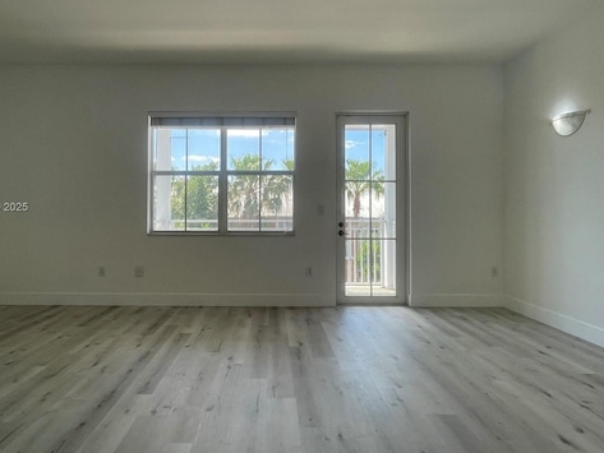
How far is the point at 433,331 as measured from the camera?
3.68 meters

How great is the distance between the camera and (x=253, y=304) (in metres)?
4.44

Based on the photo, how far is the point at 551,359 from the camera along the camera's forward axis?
120 inches

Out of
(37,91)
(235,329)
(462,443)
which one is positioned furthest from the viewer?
(37,91)

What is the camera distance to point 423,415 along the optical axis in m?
2.13

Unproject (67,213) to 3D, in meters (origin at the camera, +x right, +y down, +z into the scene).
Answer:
(-2.95, -0.16, 4.25)

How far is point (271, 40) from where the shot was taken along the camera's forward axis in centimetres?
367

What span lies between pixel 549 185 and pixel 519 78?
1.36 meters

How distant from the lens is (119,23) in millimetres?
3243

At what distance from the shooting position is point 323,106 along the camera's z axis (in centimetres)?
445

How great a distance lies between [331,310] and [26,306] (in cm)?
369

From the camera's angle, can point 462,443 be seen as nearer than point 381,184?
Yes

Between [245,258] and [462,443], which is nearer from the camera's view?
[462,443]

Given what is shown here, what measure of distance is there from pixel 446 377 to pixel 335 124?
9.88 ft

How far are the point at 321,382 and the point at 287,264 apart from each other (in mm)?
2098

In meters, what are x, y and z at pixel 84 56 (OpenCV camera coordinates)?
(-2.58, -2.02, 3.96)

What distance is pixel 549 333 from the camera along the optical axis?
3.69m

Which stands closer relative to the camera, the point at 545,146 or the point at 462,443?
the point at 462,443

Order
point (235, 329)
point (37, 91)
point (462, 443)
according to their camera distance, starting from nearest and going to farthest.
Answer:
point (462, 443) → point (235, 329) → point (37, 91)

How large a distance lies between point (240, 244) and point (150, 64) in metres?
2.52

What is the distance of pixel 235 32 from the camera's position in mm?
3487

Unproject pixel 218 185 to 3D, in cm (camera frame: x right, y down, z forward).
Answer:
(-108, -53, 450)

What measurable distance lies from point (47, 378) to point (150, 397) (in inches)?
32.4
